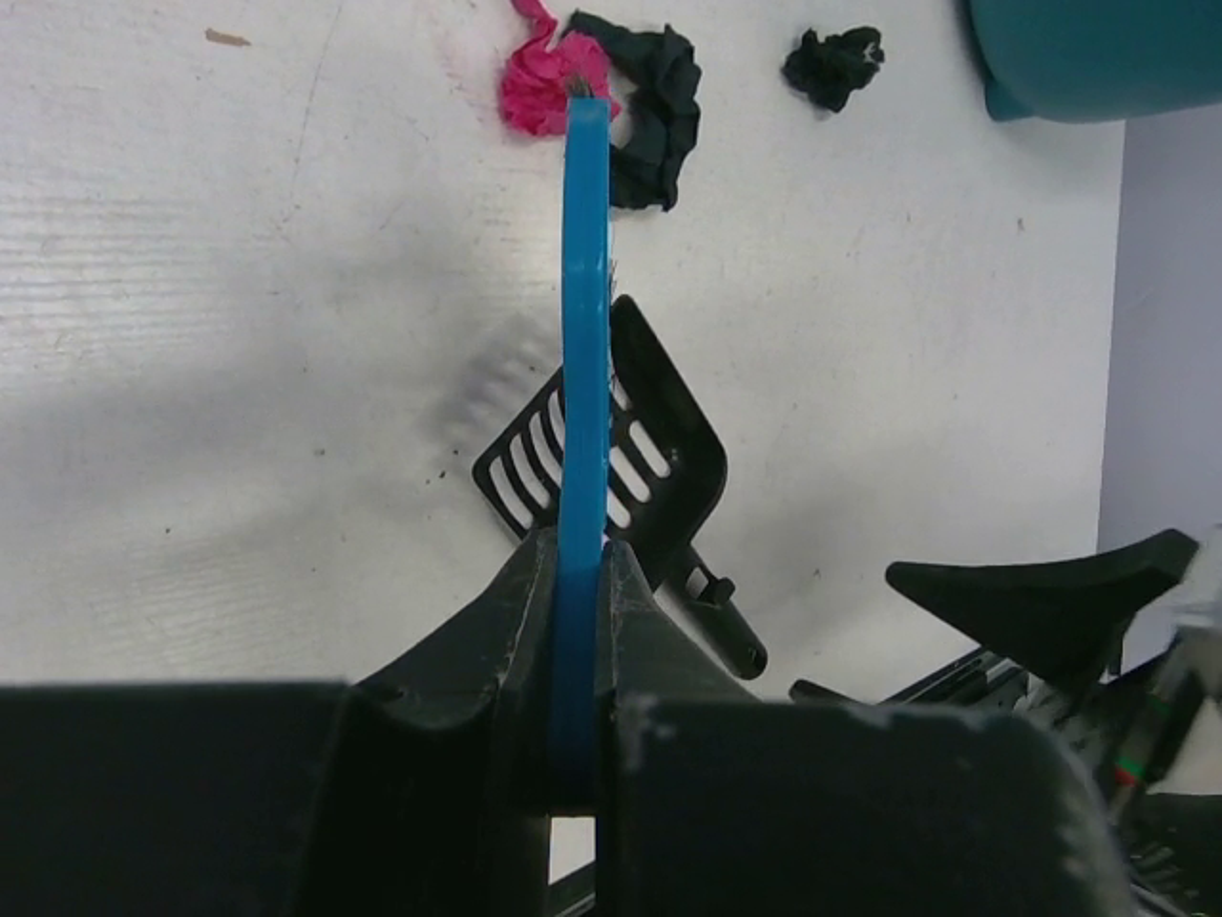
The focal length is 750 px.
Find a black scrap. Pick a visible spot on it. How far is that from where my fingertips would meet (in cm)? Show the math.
Where the fingertips would meet: pixel (581, 553), depth ≈ 14.9 cm
Black scrap: pixel (829, 67), depth ≈ 36.7 cm
Ahead = object depth - fingertip depth = 36.7 - 14.9 = 21.8 cm
Right of the fingertips ≈ 11.5 cm
Down from the fingertips ≈ -21.4 cm
Distance = √(ahead² + right² + down²) = √(21.8² + 11.5² + (-21.4)²) = 32.6 cm
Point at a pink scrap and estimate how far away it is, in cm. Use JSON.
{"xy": [537, 77], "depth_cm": 28.0}
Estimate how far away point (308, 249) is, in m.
0.251
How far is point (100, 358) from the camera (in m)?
0.219
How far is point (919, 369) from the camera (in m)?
0.483
